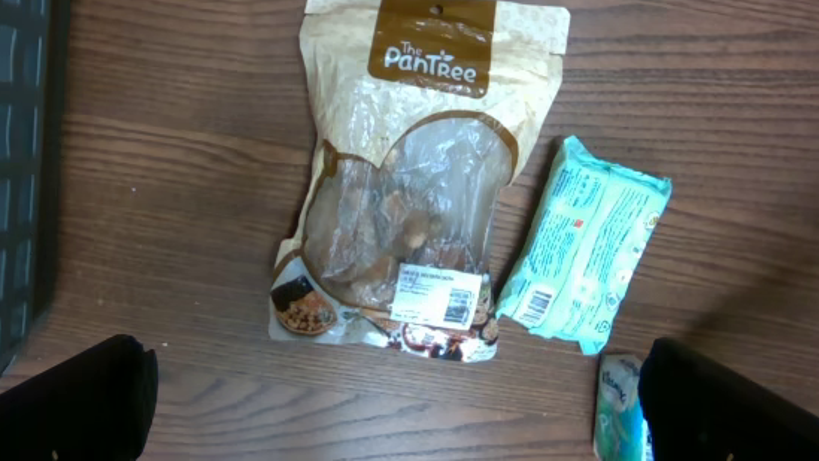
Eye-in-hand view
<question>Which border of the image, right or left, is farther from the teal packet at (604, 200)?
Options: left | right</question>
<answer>left</answer>
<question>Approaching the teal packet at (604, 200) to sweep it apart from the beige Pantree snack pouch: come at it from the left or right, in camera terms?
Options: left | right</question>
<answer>left</answer>
